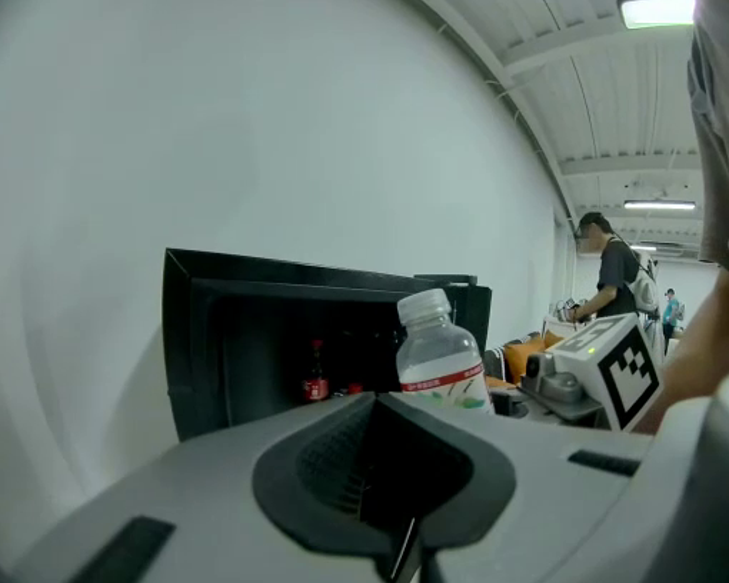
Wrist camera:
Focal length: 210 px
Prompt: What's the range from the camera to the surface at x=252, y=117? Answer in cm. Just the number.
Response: 46.1

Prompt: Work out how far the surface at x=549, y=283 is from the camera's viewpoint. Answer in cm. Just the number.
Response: 232.7

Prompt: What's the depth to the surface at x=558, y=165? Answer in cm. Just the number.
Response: 200.9

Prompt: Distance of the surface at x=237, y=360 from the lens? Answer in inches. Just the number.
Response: 16.2

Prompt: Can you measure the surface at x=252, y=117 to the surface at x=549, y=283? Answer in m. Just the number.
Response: 3.365

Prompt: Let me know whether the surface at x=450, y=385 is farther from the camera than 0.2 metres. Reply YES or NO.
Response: NO.

